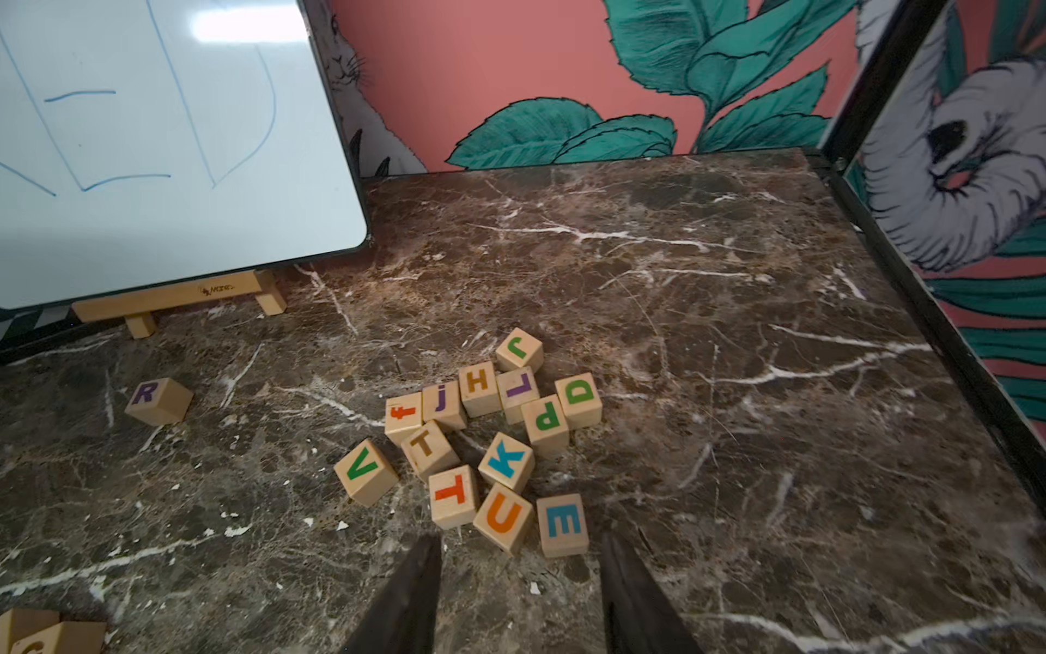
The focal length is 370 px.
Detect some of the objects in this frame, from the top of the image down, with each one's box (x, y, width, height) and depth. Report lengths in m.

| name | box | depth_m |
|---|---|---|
| whiteboard | [0, 0, 368, 308] | 0.330 |
| wooden whiteboard stand | [72, 271, 215, 68] | 0.372 |
| wooden letter block | [495, 328, 48, 43] | 0.313 |
| wooden letter block | [459, 361, 43, 57] | 0.292 |
| wooden letter block | [497, 367, 43, 58] | 0.292 |
| wooden letter block | [555, 373, 48, 57] | 0.278 |
| wooden letter block | [125, 378, 68, 48] | 0.329 |
| wooden letter block | [422, 380, 45, 51] | 0.292 |
| wooden letter block | [384, 392, 39, 54] | 0.291 |
| wooden letter block | [522, 395, 47, 61] | 0.270 |
| wooden letter block | [402, 421, 58, 60] | 0.270 |
| wooden letter block | [478, 432, 57, 61] | 0.258 |
| wooden letter block | [334, 439, 65, 68] | 0.267 |
| wooden letter block | [428, 465, 51, 64] | 0.249 |
| wooden letter block | [473, 483, 61, 72] | 0.240 |
| wooden letter block | [537, 494, 52, 64] | 0.231 |

